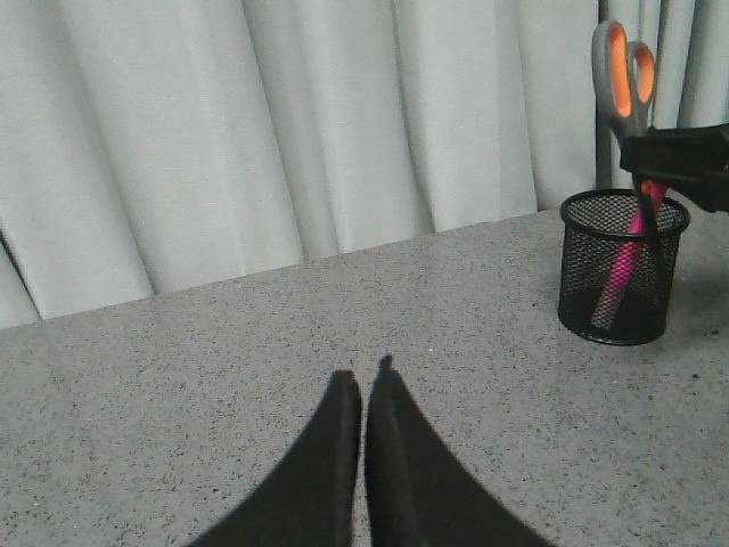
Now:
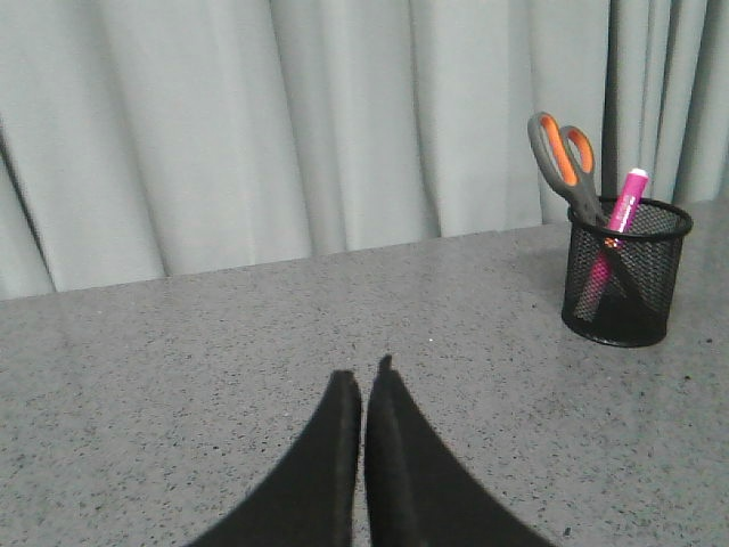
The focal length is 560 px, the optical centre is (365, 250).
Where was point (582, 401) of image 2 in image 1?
[590, 411]
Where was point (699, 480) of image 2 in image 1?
[715, 493]
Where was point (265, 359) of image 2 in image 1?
[261, 383]
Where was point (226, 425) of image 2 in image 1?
[224, 463]
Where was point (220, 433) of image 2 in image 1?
[219, 473]
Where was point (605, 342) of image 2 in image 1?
[608, 342]
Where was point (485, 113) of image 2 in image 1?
[472, 102]
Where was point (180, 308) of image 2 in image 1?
[170, 330]
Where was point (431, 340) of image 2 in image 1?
[431, 350]
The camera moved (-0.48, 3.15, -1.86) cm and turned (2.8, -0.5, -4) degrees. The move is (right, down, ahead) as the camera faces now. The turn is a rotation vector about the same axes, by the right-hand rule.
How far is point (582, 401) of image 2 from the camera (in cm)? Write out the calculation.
In image 1: (590, 411)
Lens distortion: small
With the camera's turn undone = (590, 411) rotated by (-2.8, 0.5, 4) degrees = (586, 458)
Disparity in y = 458 − 401 = 57 px
Pixels from centre = 458 − 250 = 208 px
Depth = (focal length × move down − pixels from centre × move ahead) / disparity = (560 × 3.15 − 208 × (-1.86)) / 57 = (1764 − (-386.88)) / 57 = 2150.88 / 57 = 37.7 cm
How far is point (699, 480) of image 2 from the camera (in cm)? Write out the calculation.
In image 1: (715, 493)
Lens distortion: small
With the camera's turn undone = (715, 493) rotated by (-2.8, 0.5, 4) degrees = (711, 553)
Disparity in y = 553 − 480 = 73 px
Pixels from centre = 553 − 250 = 303 px
Depth = (focal length × move down − pixels from centre × move ahead) / disparity = (560 × 3.15 − 303 × (-1.86)) / 73 = (1764 − (-563.58)) / 73 = 2327.58 / 73 = 31.9 cm
